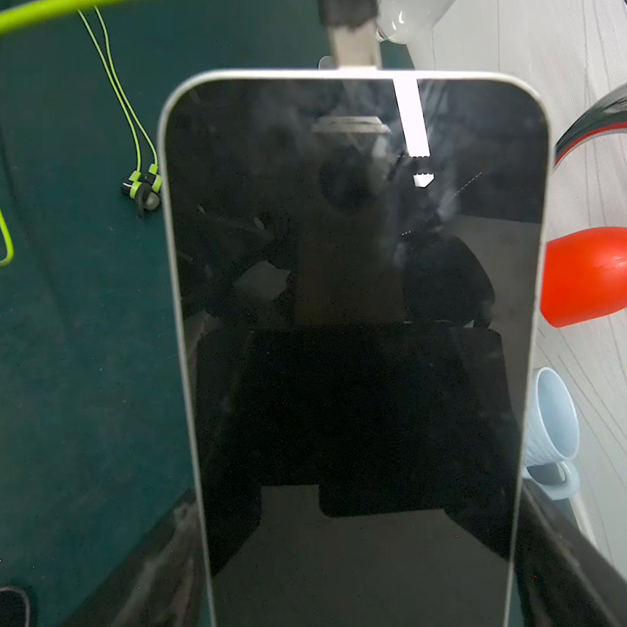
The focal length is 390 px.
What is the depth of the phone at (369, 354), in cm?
7.8
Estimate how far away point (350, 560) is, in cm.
8.6
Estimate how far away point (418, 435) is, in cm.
8.2
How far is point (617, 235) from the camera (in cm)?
34.2
